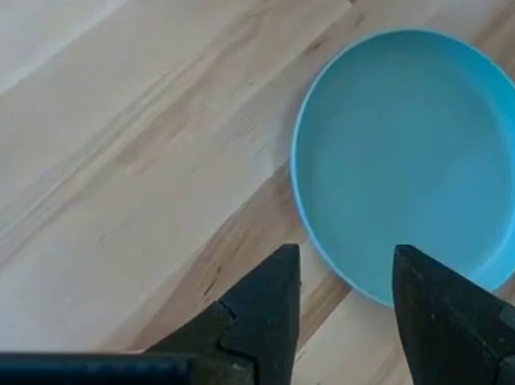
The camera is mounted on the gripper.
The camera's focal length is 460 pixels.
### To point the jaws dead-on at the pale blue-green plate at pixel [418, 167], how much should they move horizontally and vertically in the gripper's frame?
right 6.4 centimetres, down 4.1 centimetres

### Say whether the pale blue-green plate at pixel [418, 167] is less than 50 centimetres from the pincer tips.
yep

